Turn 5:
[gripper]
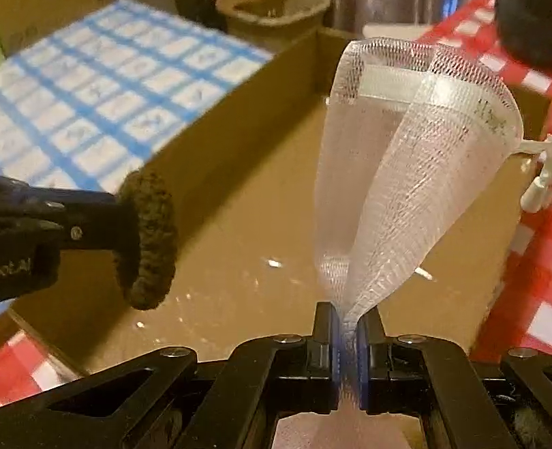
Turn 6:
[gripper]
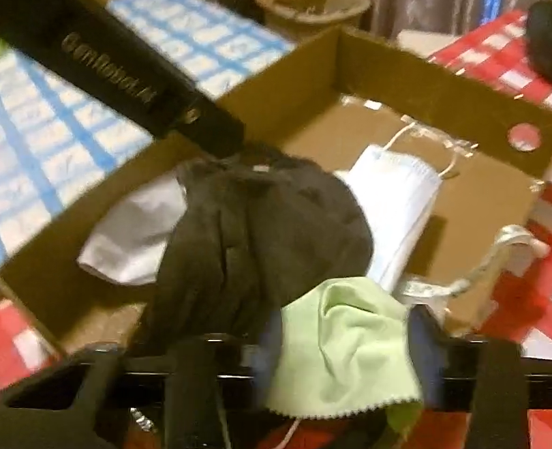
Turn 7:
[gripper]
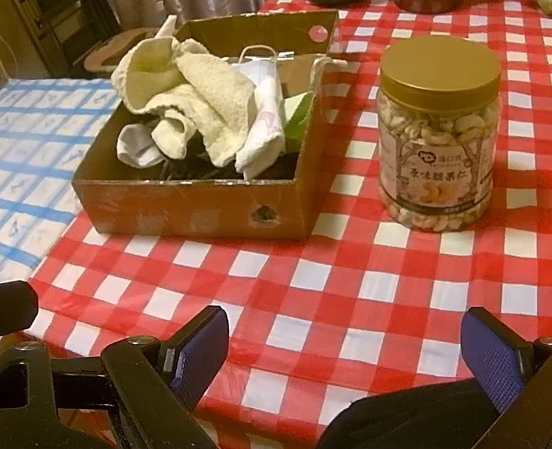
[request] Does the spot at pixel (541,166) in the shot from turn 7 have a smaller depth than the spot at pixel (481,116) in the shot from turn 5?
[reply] no
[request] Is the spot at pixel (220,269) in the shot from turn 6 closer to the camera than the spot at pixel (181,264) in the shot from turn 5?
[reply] yes
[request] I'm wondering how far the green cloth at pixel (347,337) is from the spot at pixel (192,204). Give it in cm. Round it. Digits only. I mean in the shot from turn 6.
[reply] 10
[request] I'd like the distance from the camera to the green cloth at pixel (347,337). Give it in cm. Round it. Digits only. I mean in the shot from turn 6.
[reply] 22
